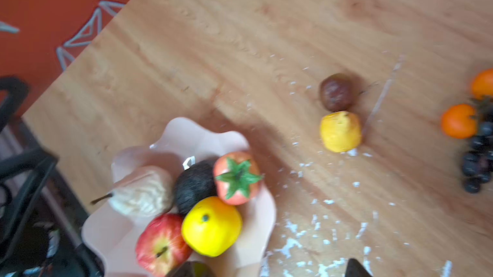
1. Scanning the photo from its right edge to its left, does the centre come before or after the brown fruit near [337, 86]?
after
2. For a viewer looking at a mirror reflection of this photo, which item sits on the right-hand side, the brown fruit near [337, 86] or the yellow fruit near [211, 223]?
the yellow fruit
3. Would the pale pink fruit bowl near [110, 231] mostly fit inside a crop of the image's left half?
yes
